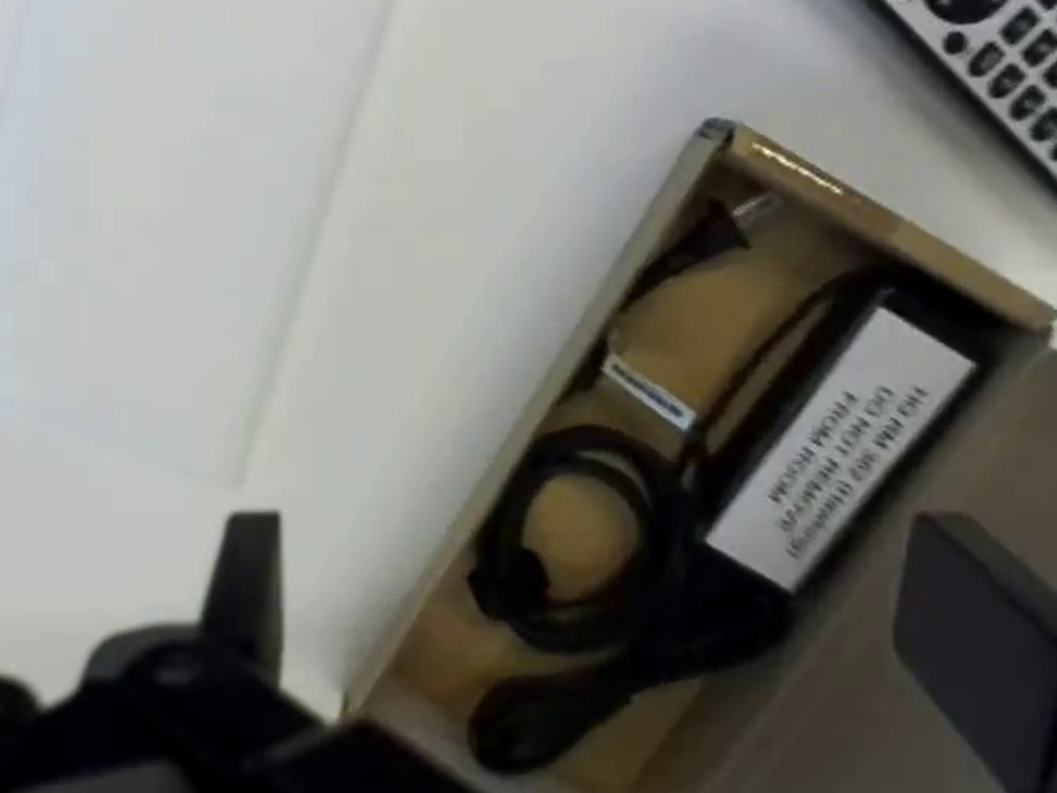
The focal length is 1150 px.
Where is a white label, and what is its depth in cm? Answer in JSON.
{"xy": [896, 377], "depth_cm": 37.6}
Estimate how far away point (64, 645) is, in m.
0.462
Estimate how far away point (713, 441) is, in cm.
41.5
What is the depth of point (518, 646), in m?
0.449
